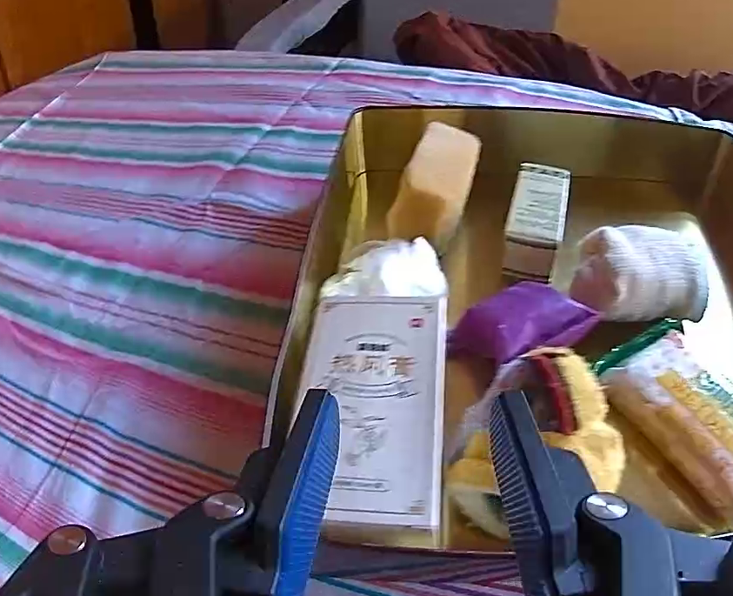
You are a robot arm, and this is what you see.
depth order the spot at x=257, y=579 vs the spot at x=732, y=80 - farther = spot at x=732, y=80
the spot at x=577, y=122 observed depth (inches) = 12.6
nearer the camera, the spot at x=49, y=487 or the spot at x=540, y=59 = spot at x=49, y=487
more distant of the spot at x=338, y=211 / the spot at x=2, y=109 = spot at x=2, y=109
